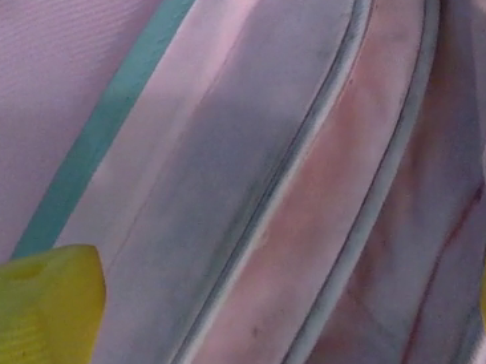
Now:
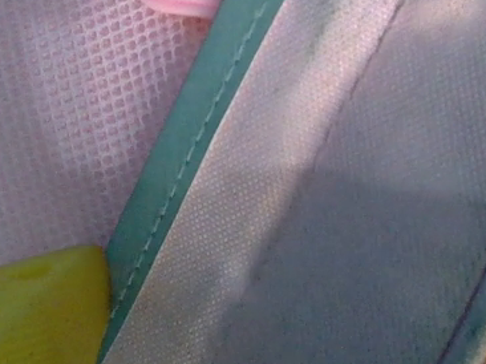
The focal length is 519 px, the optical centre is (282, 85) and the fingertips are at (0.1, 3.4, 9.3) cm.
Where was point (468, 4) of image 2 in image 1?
out of view
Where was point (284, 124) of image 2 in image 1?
[221, 16]
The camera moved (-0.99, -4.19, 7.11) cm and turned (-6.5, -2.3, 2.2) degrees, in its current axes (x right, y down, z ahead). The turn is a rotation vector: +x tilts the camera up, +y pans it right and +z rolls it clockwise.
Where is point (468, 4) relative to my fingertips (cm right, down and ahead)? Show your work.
Match in image 1: out of view, so can't triangulate
Estimated depth ≈ 8.0 cm
Right of the camera = (x - centre x) · depth / focal length = (468 - 282) · 8.0 / 519 = 2.9 cm
Down from the camera = (y - centre y) · depth / focal length = (4 - 85) · 8.0 / 519 = -1.2 cm
From the fingertips = (right, down, depth) - fingertips = (2.9, -1.2, 8.0) - (0.1, 3.4, 9.3) = (2.8, -4.6, -1.3) cm
Would the fingertips close on that exact spot? no
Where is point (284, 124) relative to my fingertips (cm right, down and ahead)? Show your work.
Match in image 1: (221, 16)
Lens distortion: small
Without the rotation = (221, 16) rotated by (6.5, 2.3, -2.2) degrees = (237, -43)
Disparity in y = -43 - 124 = -167 px
Pixels from centre = -43 - 85 = -128 px
Depth = (focal length · move down - pixels from centre · move ahead) / disparity = (519 · (-4.19) - (-128) · 7.11) / (-167) = (-2174.61 - (-910.08)) / (-167) = -1264.53 / (-167) = 7.6 cm
Right of the camera = (x - centre x) · depth / focal length = (284 - 282) · 7.6 / 519 = 0.0 cm
Down from the camera = (y - centre y) · depth / focal length = (124 - 85) · 7.6 / 519 = 0.6 cm
From the fingertips = (right, down, depth) - fingertips = (0.0, 0.6, 7.6) - (0.1, 3.4, 9.3) = (-0.1, -2.8, -1.7) cm
Would the fingertips close on that exact spot? no
